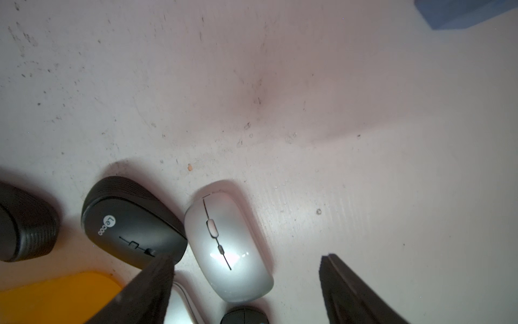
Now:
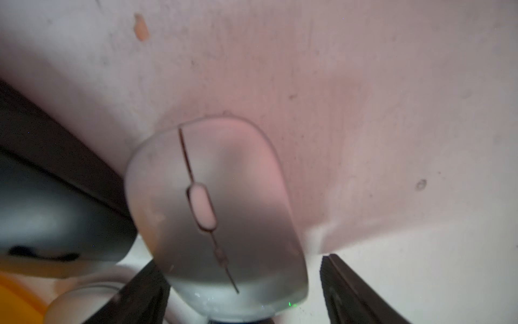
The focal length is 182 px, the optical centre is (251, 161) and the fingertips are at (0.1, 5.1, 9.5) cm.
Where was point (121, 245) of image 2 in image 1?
[180, 250]
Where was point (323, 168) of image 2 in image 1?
[266, 208]
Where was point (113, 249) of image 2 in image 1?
[177, 253]
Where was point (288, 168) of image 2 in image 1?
[250, 210]
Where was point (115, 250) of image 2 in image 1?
[178, 254]
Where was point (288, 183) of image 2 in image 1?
[248, 218]
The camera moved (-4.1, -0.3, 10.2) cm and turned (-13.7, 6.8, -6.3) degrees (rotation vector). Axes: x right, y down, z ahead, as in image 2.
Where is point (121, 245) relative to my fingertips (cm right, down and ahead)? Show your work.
In image 1: (180, 250)
Lens distortion: small, but non-square pixels can throw off triangulation
Estimated depth ~ 7.6 cm
Right of the camera ~ -5.4 cm
Down from the camera ~ 3.3 cm
Offset = (right, down, depth) - fingertips = (-5.4, 3.3, 7.6) - (0.1, 5.1, 9.5) = (-5.5, -1.8, -1.9) cm
If I closed now, would that point be between the fingertips? no
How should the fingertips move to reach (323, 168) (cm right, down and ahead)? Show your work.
In image 1: (266, 208)
Lens distortion: small
Corrected for the turn = (266, 208) rotated by (13.7, -6.8, 6.3) degrees = (241, 164)
Parallax in x = 241 - 323 = -82 px
Pixels from centre = 241 - 251 = -10 px
Depth = (focal length * move right - pixels from centre * move ahead) / parallax = (182 * (-4.1) - (-10) * 10.2) / (-82) = (-746.2 - (-102)) / (-82) = -644.2 / (-82) = 7.9 cm
Right of the camera = (x - centre x) * depth / focal length = (323 - 251) * 7.9 / 182 = 3.1 cm
Down from the camera = (y - centre y) * depth / focal length = (168 - 161) * 7.9 / 182 = 0.3 cm
Offset = (right, down, depth) - fingertips = (3.1, 0.3, 7.9) - (0.1, 5.1, 9.5) = (3.0, -4.8, -1.6) cm
If I closed now, would that point be between the fingertips? no
